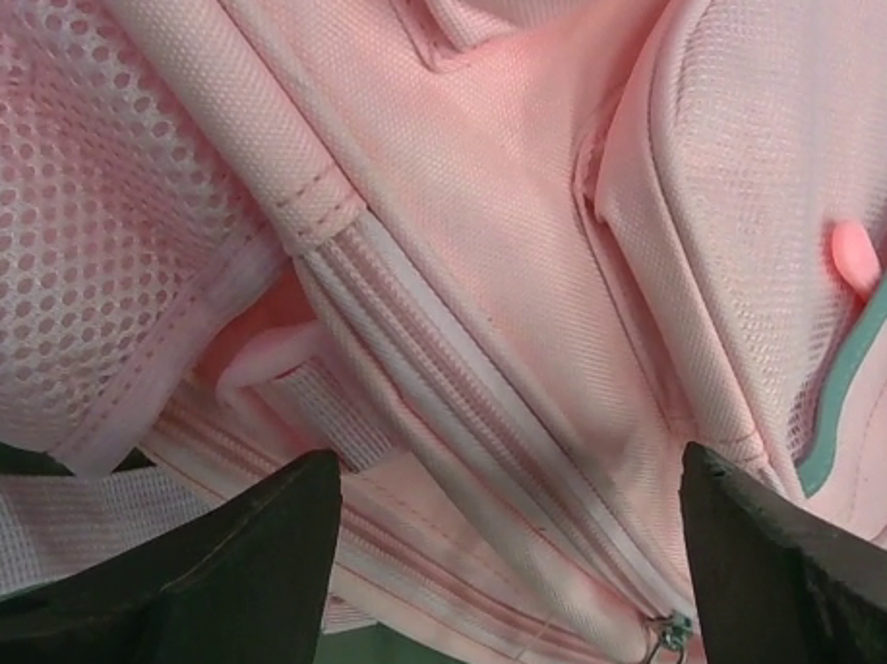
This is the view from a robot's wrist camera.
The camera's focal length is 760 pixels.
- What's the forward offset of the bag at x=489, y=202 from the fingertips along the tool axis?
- about 16 mm
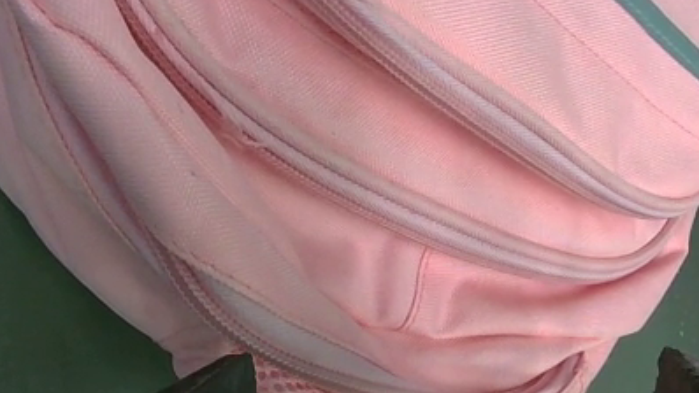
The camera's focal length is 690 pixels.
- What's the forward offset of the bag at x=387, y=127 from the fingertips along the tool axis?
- about 55 mm
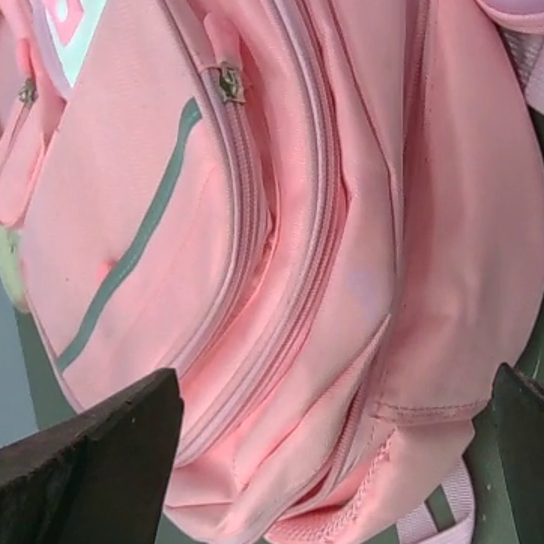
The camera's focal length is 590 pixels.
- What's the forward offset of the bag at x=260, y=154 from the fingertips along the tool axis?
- about 94 mm
